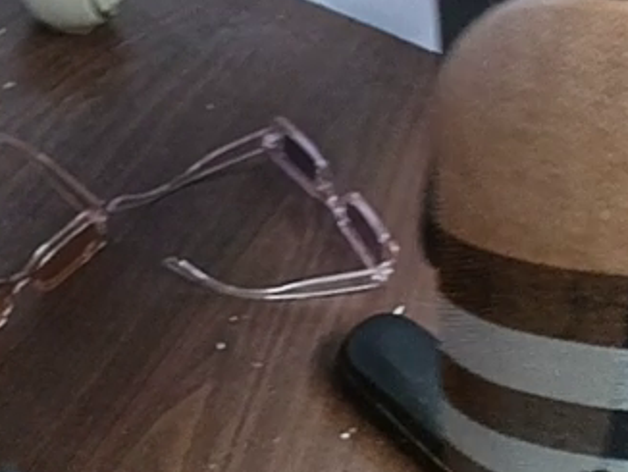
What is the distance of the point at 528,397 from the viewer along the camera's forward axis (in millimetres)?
128

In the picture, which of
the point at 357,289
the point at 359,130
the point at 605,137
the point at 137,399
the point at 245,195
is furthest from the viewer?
the point at 359,130

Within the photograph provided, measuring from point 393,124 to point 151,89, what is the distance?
21.7 centimetres

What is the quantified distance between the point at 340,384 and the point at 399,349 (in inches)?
1.70

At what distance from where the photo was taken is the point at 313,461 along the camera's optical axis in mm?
346

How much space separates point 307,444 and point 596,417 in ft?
0.82

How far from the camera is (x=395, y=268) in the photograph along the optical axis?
0.46m

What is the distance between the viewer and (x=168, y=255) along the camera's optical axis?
1.365ft

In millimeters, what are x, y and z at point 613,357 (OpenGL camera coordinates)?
(57, -24, -113)

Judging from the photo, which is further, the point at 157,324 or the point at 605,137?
the point at 157,324

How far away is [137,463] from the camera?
1.047 ft

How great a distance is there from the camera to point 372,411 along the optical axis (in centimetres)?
37.2

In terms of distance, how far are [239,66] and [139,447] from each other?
0.37m

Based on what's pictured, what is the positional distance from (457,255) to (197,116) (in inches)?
16.70

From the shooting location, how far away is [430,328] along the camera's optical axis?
0.43 metres

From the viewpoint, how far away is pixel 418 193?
1.710ft

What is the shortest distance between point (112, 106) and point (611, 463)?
462mm

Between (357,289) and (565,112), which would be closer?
(565,112)

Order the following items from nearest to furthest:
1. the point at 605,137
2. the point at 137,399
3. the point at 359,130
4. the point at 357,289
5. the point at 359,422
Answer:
the point at 605,137
the point at 137,399
the point at 359,422
the point at 357,289
the point at 359,130

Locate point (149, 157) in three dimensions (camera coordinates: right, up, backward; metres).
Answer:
(-0.123, 0.058, -0.472)

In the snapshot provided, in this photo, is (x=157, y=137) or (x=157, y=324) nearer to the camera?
(x=157, y=324)

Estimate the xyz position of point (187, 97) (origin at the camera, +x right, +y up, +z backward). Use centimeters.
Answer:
(-10.6, 11.6, -53.0)

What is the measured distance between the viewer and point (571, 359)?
0.12m
